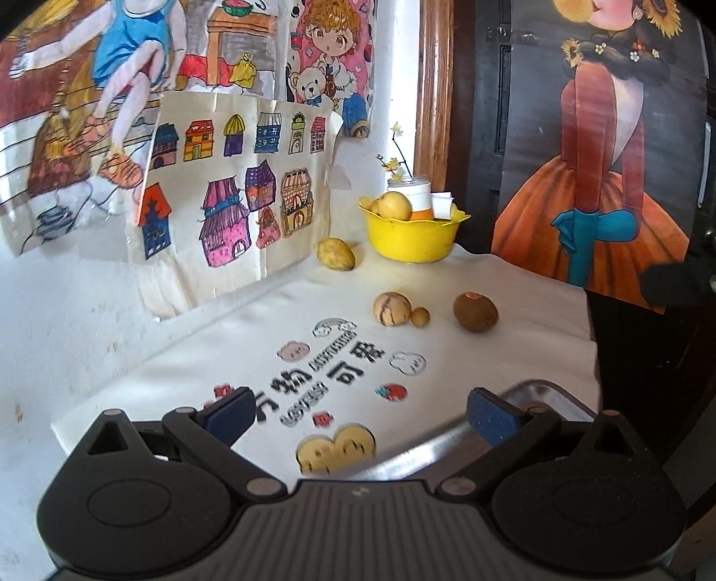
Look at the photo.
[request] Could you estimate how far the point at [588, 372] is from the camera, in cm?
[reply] Estimated at 35.8 cm.
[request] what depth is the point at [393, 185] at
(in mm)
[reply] It's roughly 581 mm from the lens.
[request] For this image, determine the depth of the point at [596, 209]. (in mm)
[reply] Looks like 696 mm.
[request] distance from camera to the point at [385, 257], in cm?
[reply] It's 65.7 cm away.
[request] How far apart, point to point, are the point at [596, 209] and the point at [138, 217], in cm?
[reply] Looks like 97.4 cm.
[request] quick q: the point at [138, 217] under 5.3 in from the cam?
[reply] No
